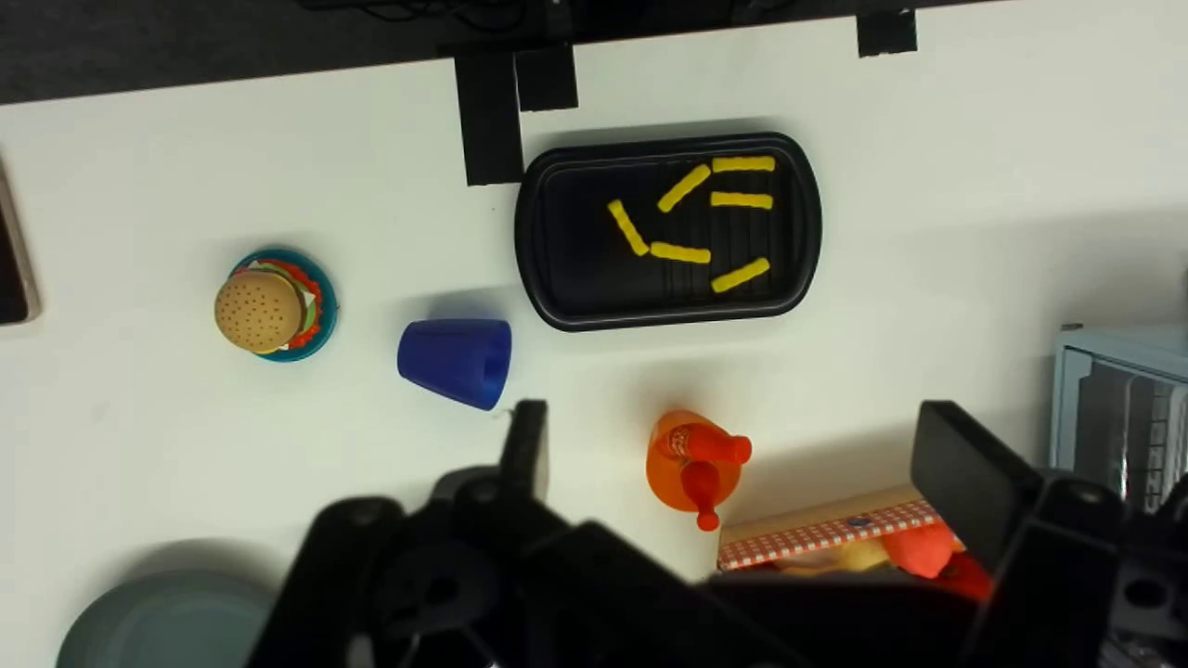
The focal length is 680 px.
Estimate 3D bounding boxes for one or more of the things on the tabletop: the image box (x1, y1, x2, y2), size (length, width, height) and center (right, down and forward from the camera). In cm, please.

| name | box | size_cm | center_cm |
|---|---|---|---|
| black tray | [515, 133, 821, 331] | [25.4, 15.0, 2.8] | [6.3, -8.7, 58.3] |

